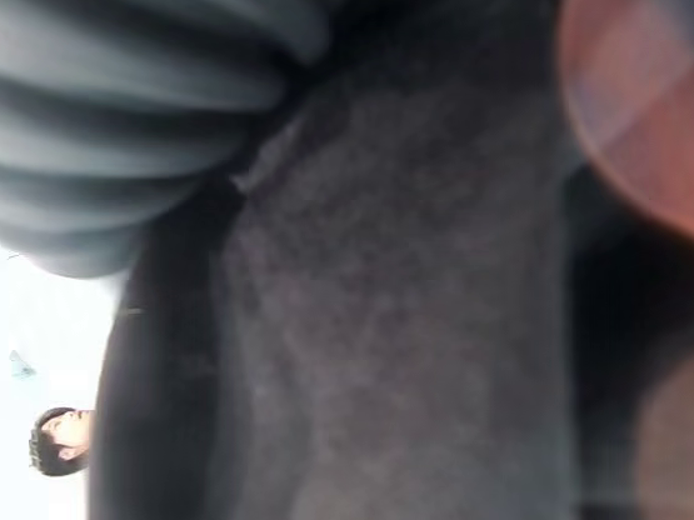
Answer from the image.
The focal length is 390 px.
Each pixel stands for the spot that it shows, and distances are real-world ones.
The distance of point (519, 125) from point (630, 416) is about 55 millimeters.
In camera coordinates, point (179, 398) has a depth of 64 millimeters.
From the viewpoint of this photo, point (390, 189) is 67 millimeters away.
Looking through the camera, point (675, 434) is about 77 millimeters away.
The distance between the lens and point (589, 494) is 73 millimeters.
The depth of point (630, 416) is 72 millimeters.
The distance between the camera and point (519, 125) comes out to 69 millimeters.
Point (352, 206) appears at a camera distance of 67 millimeters.
